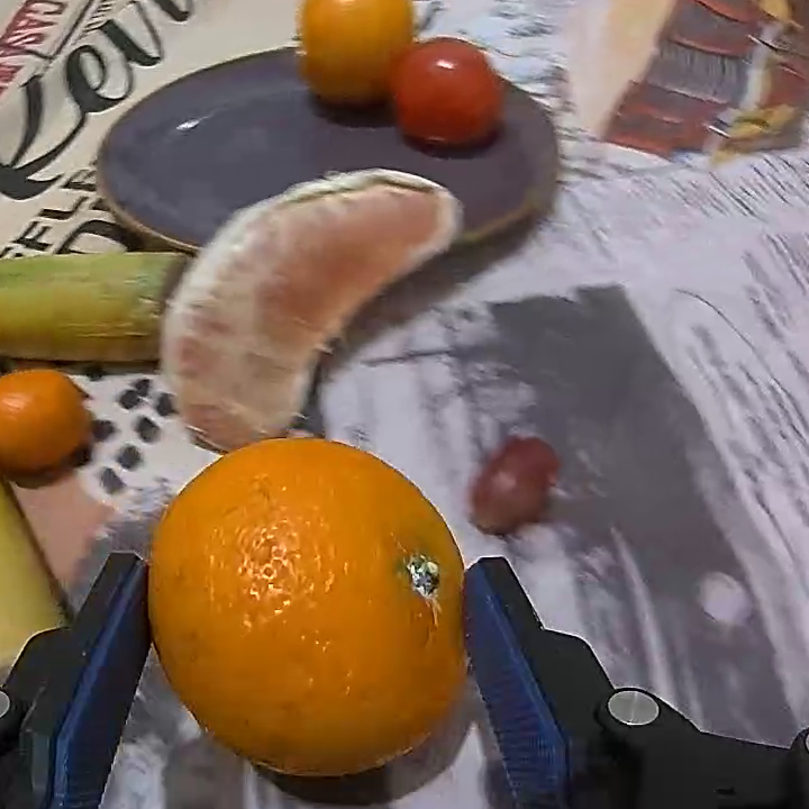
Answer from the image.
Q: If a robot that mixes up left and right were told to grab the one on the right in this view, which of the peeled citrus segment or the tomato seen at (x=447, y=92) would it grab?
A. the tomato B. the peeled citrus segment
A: B. the peeled citrus segment
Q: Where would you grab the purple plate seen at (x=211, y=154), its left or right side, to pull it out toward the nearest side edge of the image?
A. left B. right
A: A. left
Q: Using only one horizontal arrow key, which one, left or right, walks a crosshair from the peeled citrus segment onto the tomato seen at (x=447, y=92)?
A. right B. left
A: A. right
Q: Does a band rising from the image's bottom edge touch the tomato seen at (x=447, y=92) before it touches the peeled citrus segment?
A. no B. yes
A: A. no
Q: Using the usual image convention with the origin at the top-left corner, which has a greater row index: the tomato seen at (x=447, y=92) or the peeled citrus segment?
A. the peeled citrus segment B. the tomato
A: A. the peeled citrus segment
